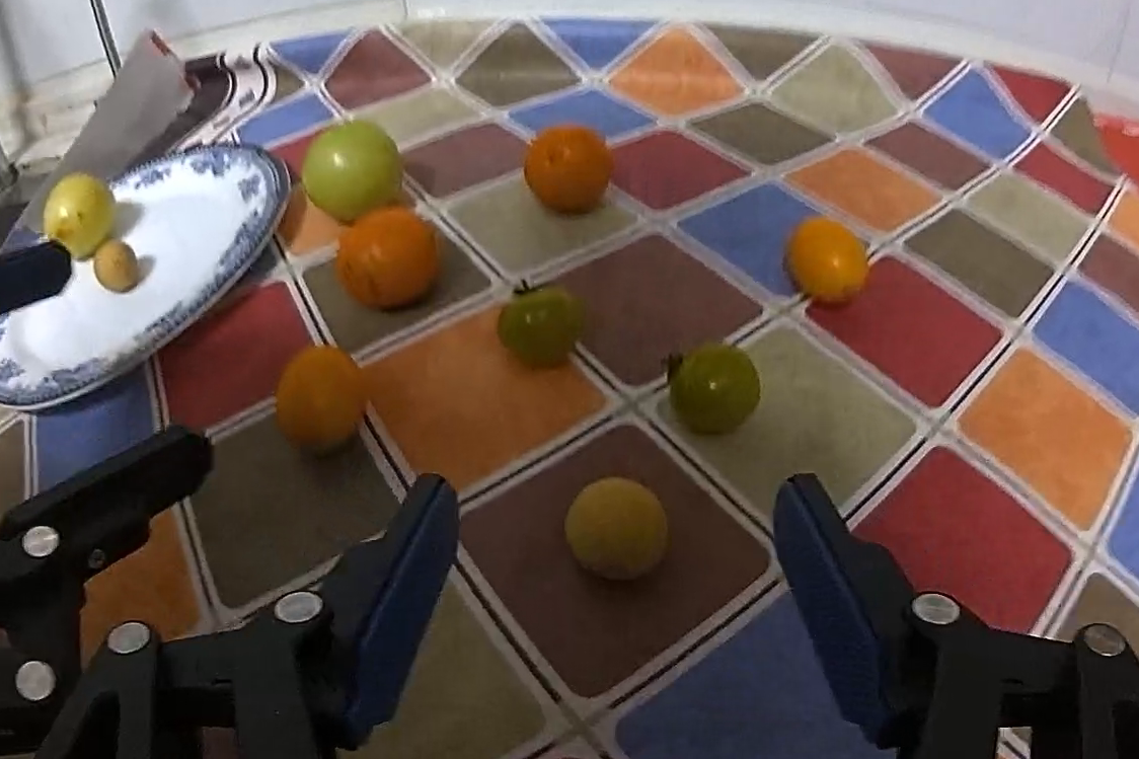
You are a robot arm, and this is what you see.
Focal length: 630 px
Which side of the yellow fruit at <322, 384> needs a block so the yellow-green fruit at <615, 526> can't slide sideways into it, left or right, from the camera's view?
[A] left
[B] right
[B]
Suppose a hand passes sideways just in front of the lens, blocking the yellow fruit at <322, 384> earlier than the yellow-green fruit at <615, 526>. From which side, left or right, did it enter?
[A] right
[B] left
[B]
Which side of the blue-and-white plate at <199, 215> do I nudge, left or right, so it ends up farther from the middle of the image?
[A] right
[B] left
[A]
